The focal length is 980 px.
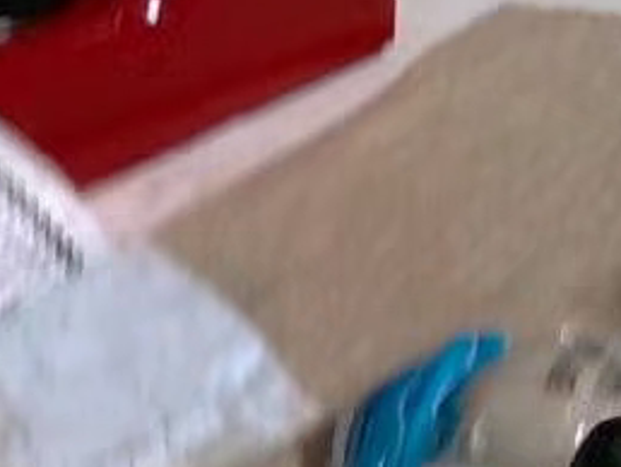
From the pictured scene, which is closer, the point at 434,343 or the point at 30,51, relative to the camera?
the point at 434,343

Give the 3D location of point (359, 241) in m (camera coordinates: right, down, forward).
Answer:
(0.011, 0.002, 0.232)

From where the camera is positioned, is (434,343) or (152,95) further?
(152,95)

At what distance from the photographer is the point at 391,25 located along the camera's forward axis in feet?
1.100

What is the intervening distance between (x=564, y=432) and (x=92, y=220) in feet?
0.402

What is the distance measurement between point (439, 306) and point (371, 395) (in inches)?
1.83

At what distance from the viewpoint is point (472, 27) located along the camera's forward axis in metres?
0.351

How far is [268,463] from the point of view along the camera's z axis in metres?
0.164

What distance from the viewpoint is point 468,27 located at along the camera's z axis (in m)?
0.351

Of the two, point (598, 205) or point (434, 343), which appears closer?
point (434, 343)

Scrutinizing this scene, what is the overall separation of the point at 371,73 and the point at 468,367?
0.176m

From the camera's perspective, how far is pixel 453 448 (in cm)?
14.5

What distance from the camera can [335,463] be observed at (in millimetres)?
156

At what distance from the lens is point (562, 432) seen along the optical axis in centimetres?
14.1

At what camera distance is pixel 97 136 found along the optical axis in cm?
24.9

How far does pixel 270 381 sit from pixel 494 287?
2.28 inches

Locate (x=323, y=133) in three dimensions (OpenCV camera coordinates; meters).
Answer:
(0.003, -0.028, 0.284)

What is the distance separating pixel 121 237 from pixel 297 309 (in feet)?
0.176

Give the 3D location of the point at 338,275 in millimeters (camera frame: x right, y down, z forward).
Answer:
(6, 10, 219)

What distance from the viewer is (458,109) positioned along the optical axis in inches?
11.58

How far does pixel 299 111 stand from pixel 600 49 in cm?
10.2
